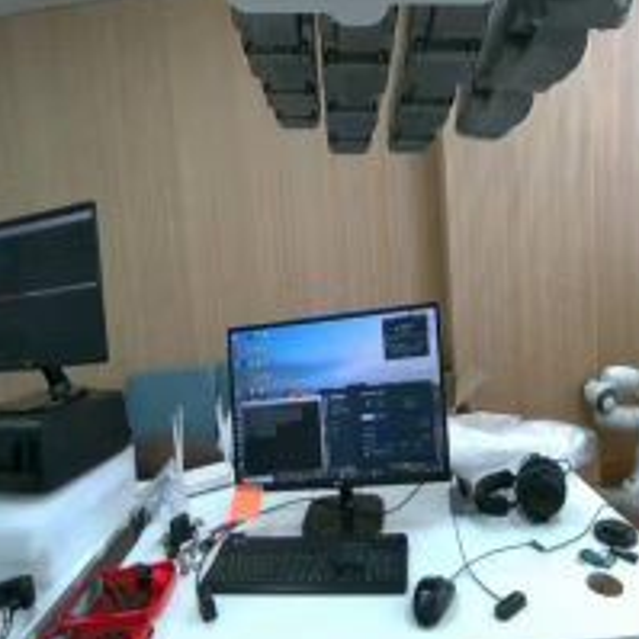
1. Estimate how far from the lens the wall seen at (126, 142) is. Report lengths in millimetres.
2778 millimetres
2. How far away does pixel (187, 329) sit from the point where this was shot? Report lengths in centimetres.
280.9 centimetres
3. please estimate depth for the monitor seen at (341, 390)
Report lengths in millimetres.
1096 millimetres
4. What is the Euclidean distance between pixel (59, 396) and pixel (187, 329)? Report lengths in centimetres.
154.1 centimetres
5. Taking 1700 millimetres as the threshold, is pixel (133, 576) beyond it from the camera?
No
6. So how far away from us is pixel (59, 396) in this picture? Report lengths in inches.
50.2 inches
